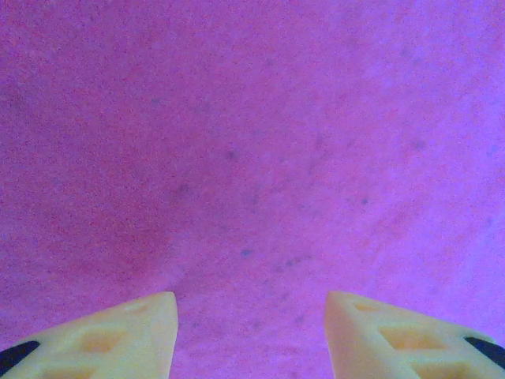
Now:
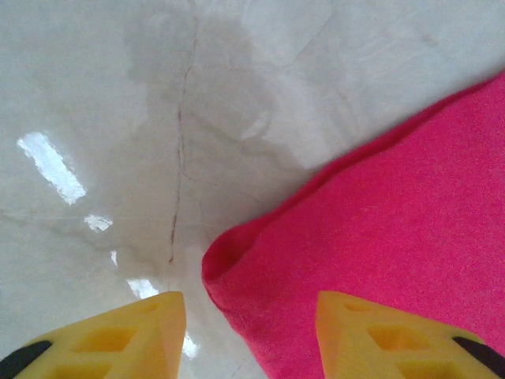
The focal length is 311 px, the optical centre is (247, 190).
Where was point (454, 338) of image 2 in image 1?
on the gripper
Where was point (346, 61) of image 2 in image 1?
out of view
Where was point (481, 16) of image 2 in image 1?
out of view
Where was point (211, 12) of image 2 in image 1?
out of view
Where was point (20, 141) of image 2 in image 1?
out of view
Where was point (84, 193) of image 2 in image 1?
out of view
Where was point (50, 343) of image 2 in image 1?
on the gripper
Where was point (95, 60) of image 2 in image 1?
out of view
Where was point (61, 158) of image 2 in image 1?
out of view
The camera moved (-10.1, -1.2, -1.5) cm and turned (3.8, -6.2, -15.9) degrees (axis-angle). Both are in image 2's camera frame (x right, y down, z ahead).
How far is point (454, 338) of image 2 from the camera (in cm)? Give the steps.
Same point in image 1: it moves with the camera, so can't triangulate
Depth by eye ≈ 6.3 cm
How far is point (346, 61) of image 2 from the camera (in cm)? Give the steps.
Same point in image 1: out of view, so can't triangulate
Depth by eye ≈ 8.6 cm
